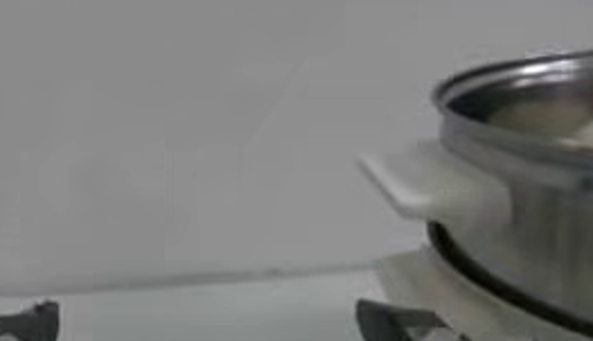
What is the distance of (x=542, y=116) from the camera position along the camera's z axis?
0.470 m

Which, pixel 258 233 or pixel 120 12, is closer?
pixel 120 12

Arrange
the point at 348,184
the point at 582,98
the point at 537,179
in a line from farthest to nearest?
the point at 348,184, the point at 582,98, the point at 537,179

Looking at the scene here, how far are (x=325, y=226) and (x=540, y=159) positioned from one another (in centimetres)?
42.4

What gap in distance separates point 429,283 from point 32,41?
426mm

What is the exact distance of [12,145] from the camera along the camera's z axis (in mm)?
652

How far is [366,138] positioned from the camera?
2.276 ft

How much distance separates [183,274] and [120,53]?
218mm

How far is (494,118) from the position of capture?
0.452 m

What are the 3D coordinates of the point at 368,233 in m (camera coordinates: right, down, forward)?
(0.064, 0.059, 0.720)

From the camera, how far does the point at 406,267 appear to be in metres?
0.396

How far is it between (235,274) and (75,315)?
0.156m

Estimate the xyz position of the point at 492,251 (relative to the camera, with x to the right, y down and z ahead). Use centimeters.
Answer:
(8.0, 3.4, 33.0)

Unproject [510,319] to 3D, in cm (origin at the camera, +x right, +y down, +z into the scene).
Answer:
(8.5, 6.1, 32.5)

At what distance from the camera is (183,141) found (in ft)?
2.203

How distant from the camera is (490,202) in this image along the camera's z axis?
0.315 meters

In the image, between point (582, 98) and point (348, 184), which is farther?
point (348, 184)

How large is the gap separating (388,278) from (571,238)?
0.120m

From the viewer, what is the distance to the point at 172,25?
25.23 inches

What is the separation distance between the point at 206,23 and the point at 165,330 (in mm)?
266

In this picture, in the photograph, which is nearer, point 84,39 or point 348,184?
point 84,39

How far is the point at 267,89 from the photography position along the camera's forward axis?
26.31 inches

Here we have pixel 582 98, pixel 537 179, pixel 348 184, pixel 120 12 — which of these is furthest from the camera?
pixel 348 184
